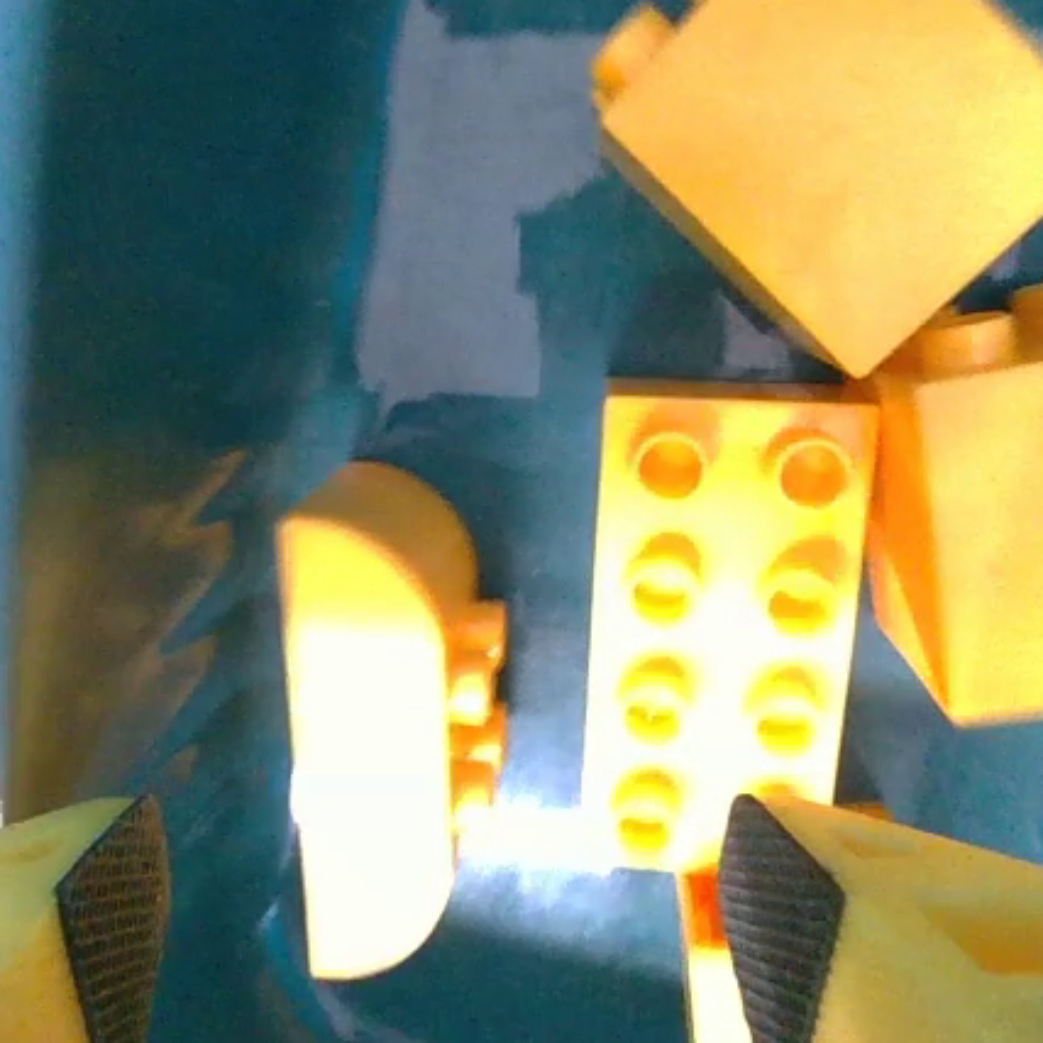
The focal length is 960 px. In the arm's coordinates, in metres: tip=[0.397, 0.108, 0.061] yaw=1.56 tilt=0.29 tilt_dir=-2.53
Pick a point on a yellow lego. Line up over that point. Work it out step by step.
Yellow lego: at (731, 487)
Spot straight below the gripper: (477, 723)
Gap right in the picture ≈ 0.030 m
Gap up in the picture ≈ 0.029 m
Picture right, in the arm's axes = (cos(yaw), sin(yaw)) = (cos(1.56), sin(1.56)) = (0.011, 1.000)
Picture up, in the arm's axes = (-sin(yaw), cos(yaw)) = (-1.000, 0.011)
Move = gap right × picture right + gap up × picture up = 0.030 × (0.011, 1.000) + 0.029 × (-1.000, 0.011) = (-0.029, 0.030) m
New position = tip + move = (0.397, 0.108) + (-0.029, 0.030) = (0.368, 0.138) m
Length of the move = √((-0.029)² + 0.030²) = 0.042 m
Already lined up (within 0.02 m)? 0.042 ≥ 0.02, so no
